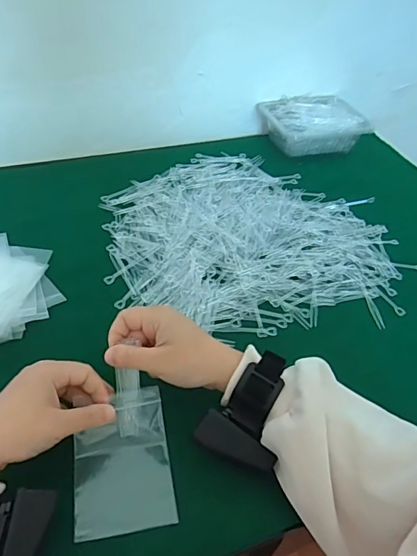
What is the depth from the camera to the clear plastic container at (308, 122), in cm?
80.3
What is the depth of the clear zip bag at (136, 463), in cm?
38.4
